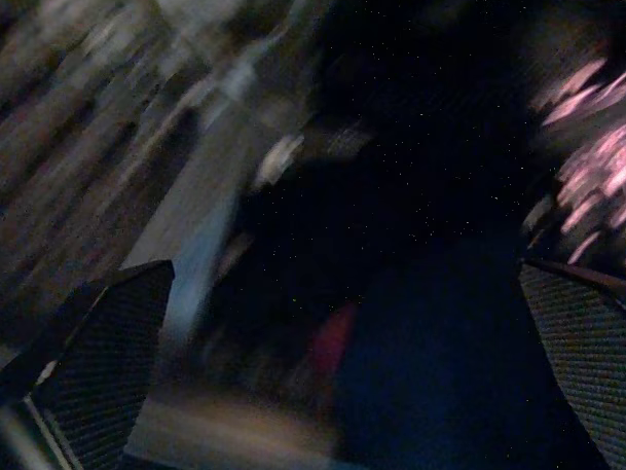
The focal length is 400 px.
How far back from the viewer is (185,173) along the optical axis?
13.82 inches

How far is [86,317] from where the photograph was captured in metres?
0.074

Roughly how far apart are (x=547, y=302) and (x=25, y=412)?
0.100 meters

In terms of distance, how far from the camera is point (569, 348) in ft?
0.264

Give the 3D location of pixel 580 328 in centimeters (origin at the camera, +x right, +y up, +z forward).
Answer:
(5.1, -1.8, 7.7)

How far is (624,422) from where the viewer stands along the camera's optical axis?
0.239 ft

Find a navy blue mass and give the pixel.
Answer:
(437, 402)

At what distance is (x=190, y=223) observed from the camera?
1.102 feet

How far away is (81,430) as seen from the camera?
70 millimetres

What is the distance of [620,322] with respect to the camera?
0.226ft

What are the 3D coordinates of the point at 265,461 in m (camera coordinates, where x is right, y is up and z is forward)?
(-0.026, -0.123, 0.217)

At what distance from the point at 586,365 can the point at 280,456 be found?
0.618 ft

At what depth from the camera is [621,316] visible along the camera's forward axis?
0.225 ft
